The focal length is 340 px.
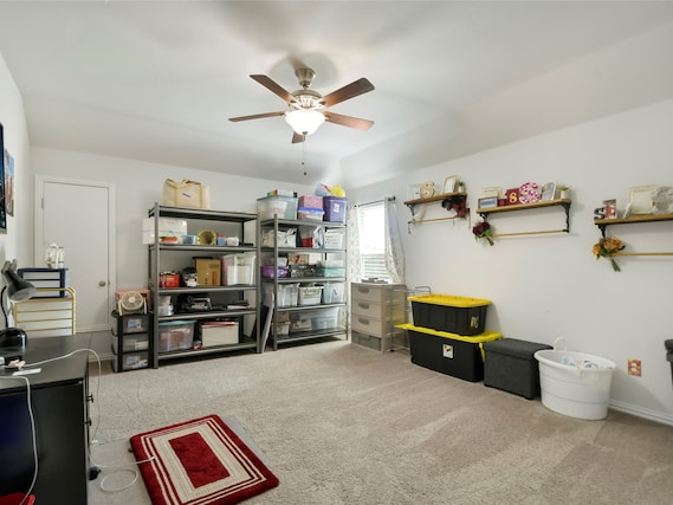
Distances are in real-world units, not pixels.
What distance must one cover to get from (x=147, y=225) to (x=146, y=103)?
1.23 metres

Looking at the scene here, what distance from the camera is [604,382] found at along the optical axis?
8.44ft

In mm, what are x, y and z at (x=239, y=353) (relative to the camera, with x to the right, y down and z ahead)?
(-1212, 1248, 4219)

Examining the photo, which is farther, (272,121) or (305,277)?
(305,277)

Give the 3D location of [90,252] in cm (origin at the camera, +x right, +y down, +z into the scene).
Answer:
(-274, 0, 369)

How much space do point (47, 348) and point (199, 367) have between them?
80.1 inches

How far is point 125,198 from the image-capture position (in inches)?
155

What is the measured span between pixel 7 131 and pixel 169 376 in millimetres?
2390

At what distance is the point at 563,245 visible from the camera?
123 inches

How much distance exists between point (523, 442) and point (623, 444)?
63 cm

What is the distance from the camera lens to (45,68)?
2.52 m

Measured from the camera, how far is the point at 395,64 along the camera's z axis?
262cm

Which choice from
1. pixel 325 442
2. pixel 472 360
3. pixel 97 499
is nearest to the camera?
pixel 97 499

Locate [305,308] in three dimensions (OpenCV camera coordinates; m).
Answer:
(-0.42, 0.74, 4.59)

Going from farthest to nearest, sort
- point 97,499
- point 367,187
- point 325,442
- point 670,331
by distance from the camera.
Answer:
point 367,187
point 670,331
point 325,442
point 97,499

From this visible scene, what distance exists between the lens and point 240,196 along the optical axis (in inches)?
188

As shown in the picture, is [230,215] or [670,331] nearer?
[670,331]

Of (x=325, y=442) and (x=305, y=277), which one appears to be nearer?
(x=325, y=442)

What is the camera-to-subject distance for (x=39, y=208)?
344 cm

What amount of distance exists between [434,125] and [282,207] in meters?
2.05

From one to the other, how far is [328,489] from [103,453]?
1354mm

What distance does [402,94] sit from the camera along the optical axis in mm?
3109

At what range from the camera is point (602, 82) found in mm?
2639
